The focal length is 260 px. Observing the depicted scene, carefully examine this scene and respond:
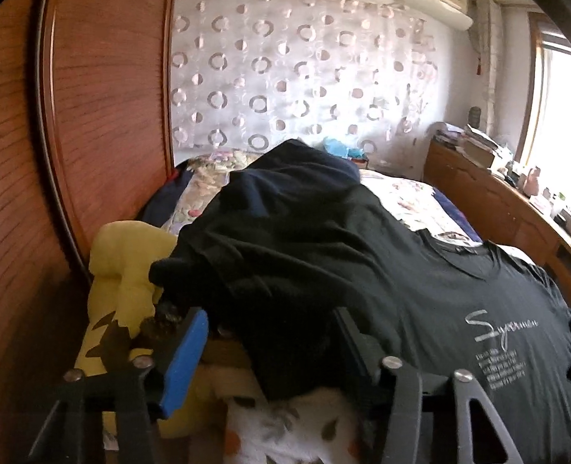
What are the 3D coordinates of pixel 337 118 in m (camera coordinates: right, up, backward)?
(0.422, 0.898, -1.860)

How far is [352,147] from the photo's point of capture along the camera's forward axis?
1.98m

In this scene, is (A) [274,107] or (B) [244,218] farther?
(A) [274,107]

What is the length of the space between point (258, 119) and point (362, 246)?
184.1 centimetres

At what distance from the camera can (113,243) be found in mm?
319

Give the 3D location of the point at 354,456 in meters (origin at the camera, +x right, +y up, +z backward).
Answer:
(0.051, -0.149, -0.117)

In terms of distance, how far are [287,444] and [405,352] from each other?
12.6 cm

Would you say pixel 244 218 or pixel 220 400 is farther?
pixel 244 218

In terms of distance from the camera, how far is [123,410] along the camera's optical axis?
0.04 meters

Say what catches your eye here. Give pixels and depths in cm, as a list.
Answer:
- orange-print cover [298, 439]: 12.7 cm
- yellow plush cushion [125, 269]: 29.5 cm
- wooden wardrobe [108, 95]: 46.6 cm

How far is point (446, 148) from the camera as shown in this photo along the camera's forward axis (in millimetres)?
1771

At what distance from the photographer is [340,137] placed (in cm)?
194.2

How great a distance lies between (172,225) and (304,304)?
612 millimetres

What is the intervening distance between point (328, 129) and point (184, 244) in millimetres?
1935

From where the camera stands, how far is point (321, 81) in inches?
66.50

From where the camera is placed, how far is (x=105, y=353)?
0.692 feet

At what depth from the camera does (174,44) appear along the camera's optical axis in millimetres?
1375

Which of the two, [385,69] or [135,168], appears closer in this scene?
[135,168]
